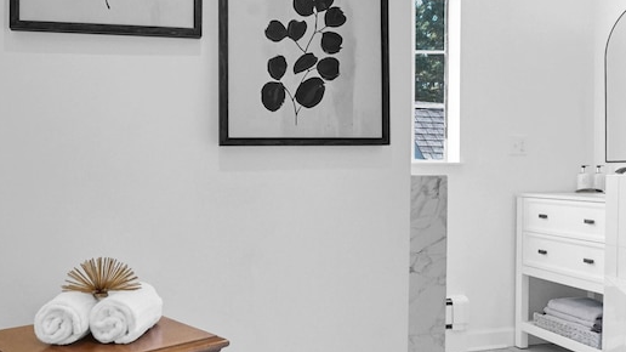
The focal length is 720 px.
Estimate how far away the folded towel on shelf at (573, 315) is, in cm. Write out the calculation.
Opposite edges: (543, 309), (601, 326)
True size ≈ 33.1 cm
Size in the image = √((601 - 543)² + (326 - 309)²) = 60 px
Distance from the camera = focal length × true size / size in the image = 720 × 33.1 / 60 = 397.2 cm
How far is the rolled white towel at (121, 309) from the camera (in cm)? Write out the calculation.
Opposite edges: (90, 314), (162, 314)
True size ≈ 14.8 cm
Size in the image = 162 - 90 = 72 px
Distance from the camera = focal length × true size / size in the image = 720 × 14.8 / 72 = 148.0 cm
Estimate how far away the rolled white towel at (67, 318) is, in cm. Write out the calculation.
Opposite edges: (33, 319), (89, 319)
True size ≈ 11.2 cm
Size in the image = 89 - 33 = 56 px
Distance from the camera = focal length × true size / size in the image = 720 × 11.2 / 56 = 144.0 cm
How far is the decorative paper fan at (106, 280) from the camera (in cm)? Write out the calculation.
Opposite edges: (62, 289), (135, 272)
True size ≈ 16.4 cm
Size in the image = √((135 - 62)² + (289 - 272)²) = 75 px
Distance from the camera = focal length × true size / size in the image = 720 × 16.4 / 75 = 157.4 cm
